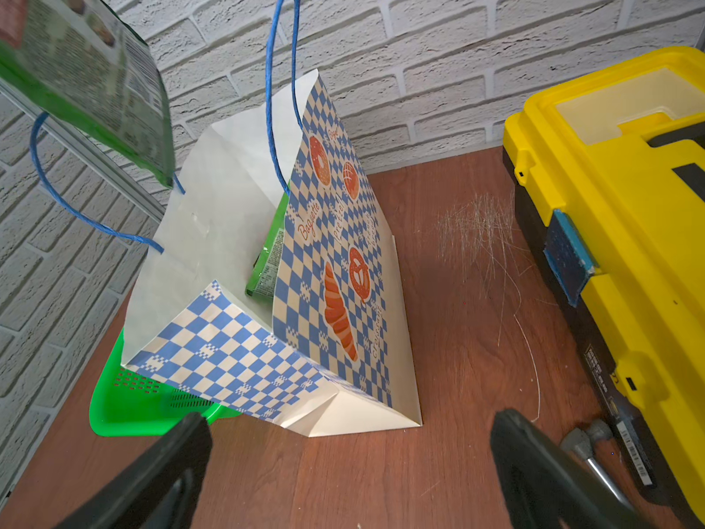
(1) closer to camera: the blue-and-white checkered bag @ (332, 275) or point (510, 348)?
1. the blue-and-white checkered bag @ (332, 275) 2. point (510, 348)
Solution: 1.
